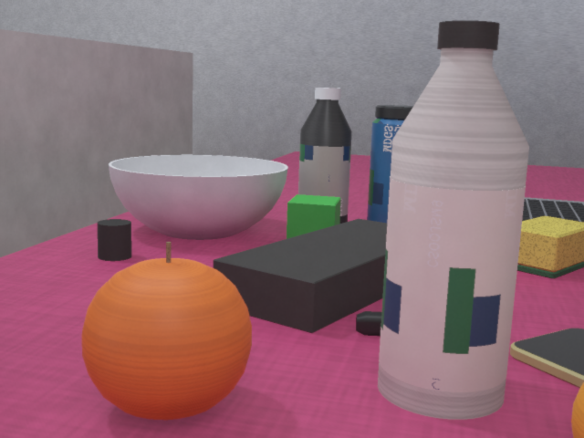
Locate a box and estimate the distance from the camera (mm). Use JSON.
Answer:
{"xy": [311, 275], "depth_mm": 480}

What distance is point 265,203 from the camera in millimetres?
716

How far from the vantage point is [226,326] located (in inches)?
12.75

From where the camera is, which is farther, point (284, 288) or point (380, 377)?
point (284, 288)

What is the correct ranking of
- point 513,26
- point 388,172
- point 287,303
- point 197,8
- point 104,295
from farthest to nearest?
point 197,8
point 513,26
point 388,172
point 287,303
point 104,295

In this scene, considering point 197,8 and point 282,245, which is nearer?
point 282,245

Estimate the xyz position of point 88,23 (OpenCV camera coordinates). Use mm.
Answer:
(-1317, -1270, 4483)

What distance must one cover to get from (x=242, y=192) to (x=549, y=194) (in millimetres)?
648

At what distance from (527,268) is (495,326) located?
1.026 feet

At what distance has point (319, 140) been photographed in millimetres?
784

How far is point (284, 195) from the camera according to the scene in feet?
3.383

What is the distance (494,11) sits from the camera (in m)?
3.032

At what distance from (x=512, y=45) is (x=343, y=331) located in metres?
2.823

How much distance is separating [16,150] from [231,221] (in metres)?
0.541

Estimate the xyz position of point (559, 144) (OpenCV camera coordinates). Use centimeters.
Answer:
(114.7, -31.8, 295.8)

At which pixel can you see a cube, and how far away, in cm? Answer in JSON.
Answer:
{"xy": [311, 213], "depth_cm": 69.5}

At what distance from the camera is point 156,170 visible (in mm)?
828

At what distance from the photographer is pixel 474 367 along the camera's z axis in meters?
0.351

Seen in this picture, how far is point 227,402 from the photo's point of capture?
0.365 metres
